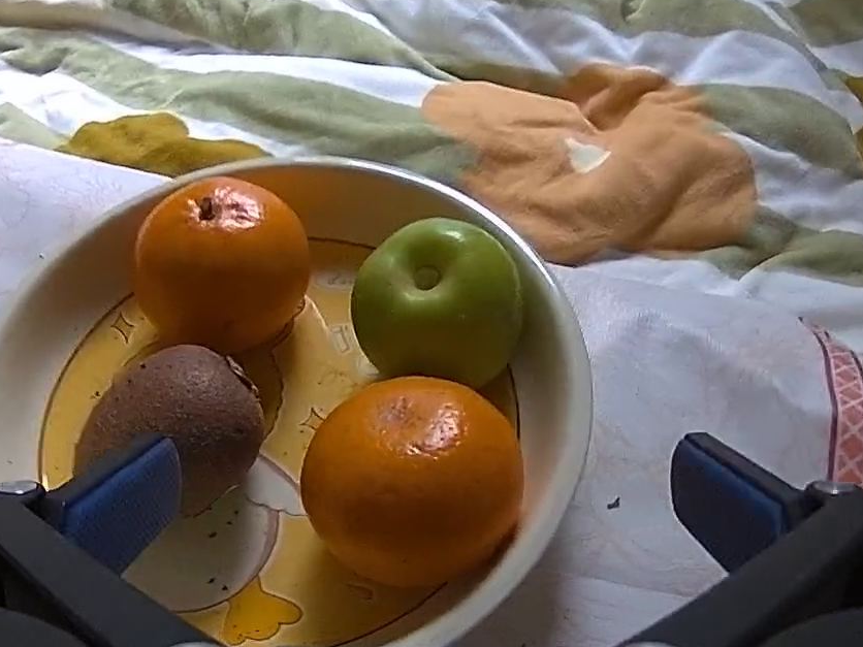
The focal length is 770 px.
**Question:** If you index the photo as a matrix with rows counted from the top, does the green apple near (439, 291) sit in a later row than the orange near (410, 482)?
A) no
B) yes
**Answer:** A

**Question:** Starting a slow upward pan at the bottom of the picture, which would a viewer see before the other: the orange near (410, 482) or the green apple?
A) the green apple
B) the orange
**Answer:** B

